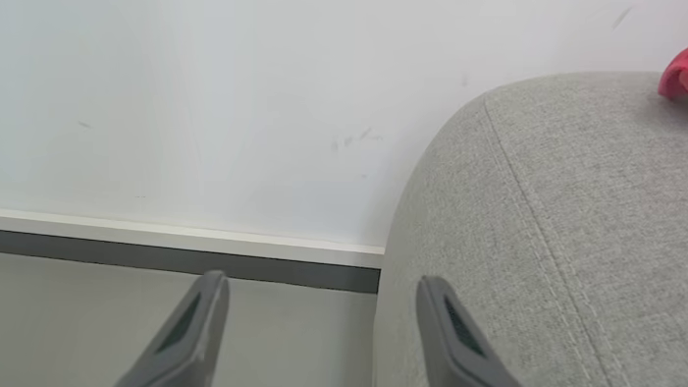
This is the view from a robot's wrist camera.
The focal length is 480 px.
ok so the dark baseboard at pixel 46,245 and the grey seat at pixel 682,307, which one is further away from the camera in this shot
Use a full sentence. Measured from the camera, the farther of the dark baseboard at pixel 46,245 and the grey seat at pixel 682,307 is the dark baseboard.
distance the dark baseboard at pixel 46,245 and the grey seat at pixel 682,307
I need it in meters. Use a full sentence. The distance separating the dark baseboard at pixel 46,245 and the grey seat at pixel 682,307 is roughly 0.671 meters.
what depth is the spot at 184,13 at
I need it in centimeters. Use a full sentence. From where the picture was taken, the spot at 184,13 is about 45.7 centimeters away.
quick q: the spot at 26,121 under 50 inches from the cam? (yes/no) yes
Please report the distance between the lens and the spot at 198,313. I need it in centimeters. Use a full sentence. The distance from the camera to the spot at 198,313 is 8.9 centimeters.
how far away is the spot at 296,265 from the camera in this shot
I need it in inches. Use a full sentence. The z-distance from the camera to the spot at 296,265 is 23.3 inches.
